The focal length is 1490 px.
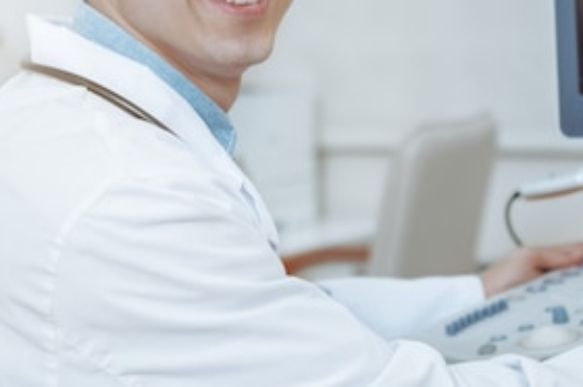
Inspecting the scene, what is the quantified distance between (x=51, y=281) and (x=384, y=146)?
2312 mm

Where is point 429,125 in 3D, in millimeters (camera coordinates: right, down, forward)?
(239, -117, 2567)

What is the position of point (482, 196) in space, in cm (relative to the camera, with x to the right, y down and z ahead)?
(36, 1, 283)

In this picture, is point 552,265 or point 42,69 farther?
point 552,265

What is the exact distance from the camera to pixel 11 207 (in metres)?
1.22

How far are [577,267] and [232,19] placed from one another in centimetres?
51

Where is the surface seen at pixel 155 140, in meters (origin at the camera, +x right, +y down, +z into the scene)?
(-0.11, -0.04, 1.24)

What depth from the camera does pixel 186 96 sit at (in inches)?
56.1

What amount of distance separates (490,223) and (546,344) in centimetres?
205

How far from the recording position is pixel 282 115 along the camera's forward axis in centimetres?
330

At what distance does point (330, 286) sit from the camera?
173 centimetres

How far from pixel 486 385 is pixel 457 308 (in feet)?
1.67

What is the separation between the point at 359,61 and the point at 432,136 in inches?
36.4

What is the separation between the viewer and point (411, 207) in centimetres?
253

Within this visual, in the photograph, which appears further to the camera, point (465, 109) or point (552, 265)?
point (465, 109)

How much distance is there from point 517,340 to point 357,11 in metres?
2.14

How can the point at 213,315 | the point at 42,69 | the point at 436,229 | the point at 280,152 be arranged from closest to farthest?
the point at 213,315, the point at 42,69, the point at 436,229, the point at 280,152

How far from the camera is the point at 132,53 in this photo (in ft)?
4.60

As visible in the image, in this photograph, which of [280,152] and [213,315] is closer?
[213,315]

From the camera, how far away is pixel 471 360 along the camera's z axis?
1.32 meters

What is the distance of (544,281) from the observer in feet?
5.21

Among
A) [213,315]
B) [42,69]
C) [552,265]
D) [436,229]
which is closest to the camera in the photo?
[213,315]

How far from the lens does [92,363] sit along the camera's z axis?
1172mm
